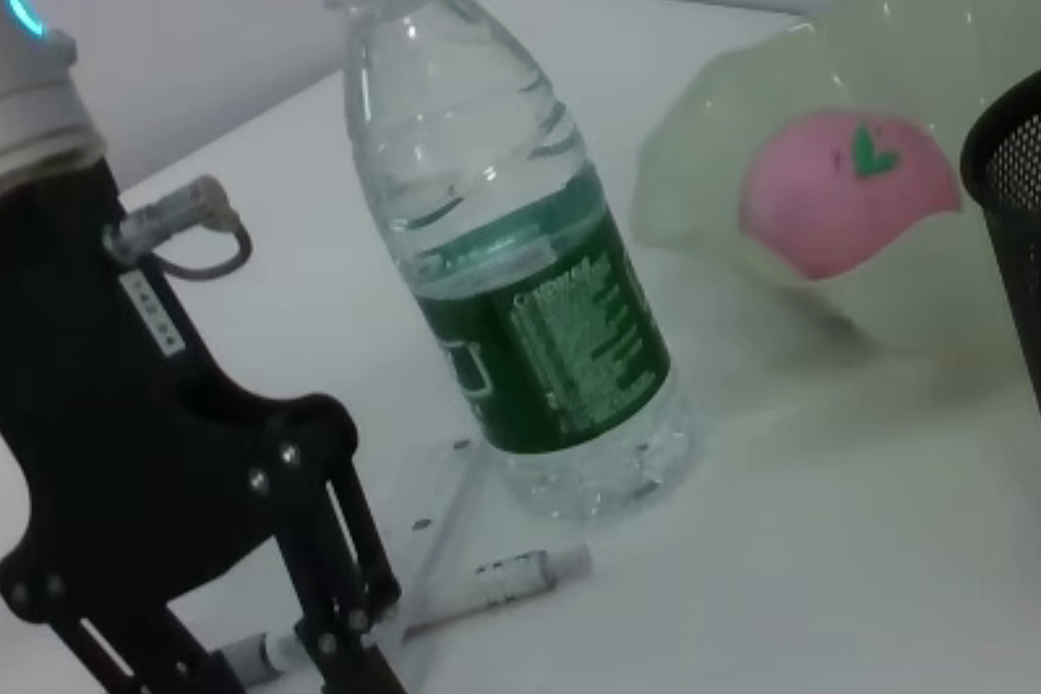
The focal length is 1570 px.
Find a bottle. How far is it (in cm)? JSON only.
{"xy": [512, 264], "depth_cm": 40.9}
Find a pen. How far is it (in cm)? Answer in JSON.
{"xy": [491, 580], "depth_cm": 43.6}
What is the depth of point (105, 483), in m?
0.347
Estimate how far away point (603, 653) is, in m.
0.409
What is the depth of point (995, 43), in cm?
56.2
